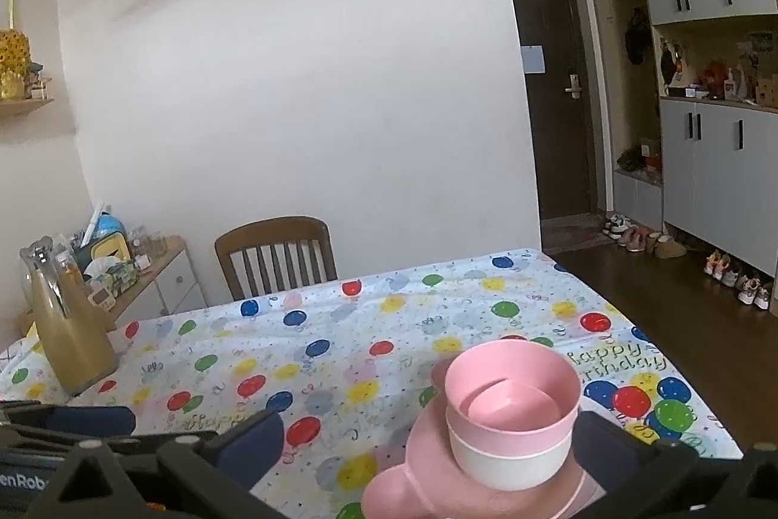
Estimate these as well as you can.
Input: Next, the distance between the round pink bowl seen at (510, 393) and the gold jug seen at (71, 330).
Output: The distance is about 29.6 in.
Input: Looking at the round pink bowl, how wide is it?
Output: Best guess: 4.3 in.
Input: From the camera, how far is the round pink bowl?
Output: Close to 15.4 in.
